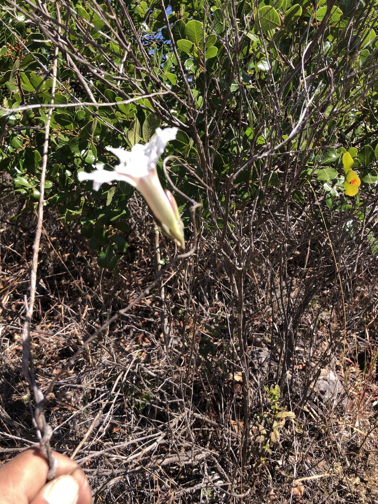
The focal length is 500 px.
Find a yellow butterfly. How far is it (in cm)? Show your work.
Location: (350, 176)
Edge pixels: (346, 152), (353, 195)
Span in pixels = √((353 − 346)² + (195 − 152)²) = 44 px
Real span ≈ 6.5 cm
Distance from the camera = focal length × real span / span in pixels = 500 × 6.5 / 44 = 73.9 cm
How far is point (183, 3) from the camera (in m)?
0.952
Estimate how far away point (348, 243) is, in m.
0.956
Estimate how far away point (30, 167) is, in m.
0.864
